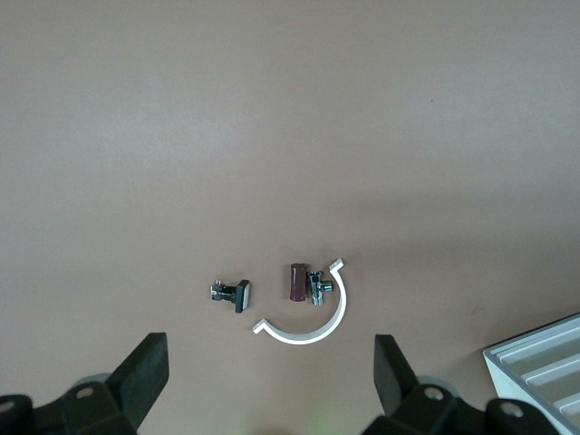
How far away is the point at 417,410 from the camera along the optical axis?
0.10 metres

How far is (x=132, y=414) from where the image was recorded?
0.406 feet

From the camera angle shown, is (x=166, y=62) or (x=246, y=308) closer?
(x=166, y=62)

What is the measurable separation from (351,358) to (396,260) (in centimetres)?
20.3

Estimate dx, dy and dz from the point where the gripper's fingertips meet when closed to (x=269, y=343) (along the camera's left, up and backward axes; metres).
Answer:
(0.032, -0.163, -0.479)

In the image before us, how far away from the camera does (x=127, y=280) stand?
61.7 cm

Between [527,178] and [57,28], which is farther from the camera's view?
[527,178]

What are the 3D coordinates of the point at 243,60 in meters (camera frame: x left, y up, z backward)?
(0.079, 0.257, -0.558)

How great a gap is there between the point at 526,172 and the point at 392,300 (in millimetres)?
319

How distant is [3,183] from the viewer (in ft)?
1.91

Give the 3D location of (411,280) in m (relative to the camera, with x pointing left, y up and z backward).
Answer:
(-0.214, -0.106, -0.629)

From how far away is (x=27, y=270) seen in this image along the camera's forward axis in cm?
60.9

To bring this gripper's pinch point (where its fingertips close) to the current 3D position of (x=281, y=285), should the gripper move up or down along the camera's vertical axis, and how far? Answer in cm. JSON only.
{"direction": "down", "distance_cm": 5.1}

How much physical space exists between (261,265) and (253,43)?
1.203 feet

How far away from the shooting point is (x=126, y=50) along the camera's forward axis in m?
0.55

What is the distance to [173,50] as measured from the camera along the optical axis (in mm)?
553

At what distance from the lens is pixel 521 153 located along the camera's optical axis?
1.952 feet

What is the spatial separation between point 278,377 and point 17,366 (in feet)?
1.57

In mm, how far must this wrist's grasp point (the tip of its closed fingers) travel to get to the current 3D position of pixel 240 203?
450

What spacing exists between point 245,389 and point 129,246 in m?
0.34

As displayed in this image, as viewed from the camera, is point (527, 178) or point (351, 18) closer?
point (351, 18)

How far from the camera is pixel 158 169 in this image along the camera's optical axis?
0.58 m

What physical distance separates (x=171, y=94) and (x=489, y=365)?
72.4 centimetres

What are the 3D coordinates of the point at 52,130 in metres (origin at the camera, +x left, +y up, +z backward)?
(0.394, 0.148, -0.570)

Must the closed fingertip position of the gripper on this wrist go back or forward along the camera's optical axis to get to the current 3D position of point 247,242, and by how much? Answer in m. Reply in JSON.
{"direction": "forward", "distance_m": 0.446}
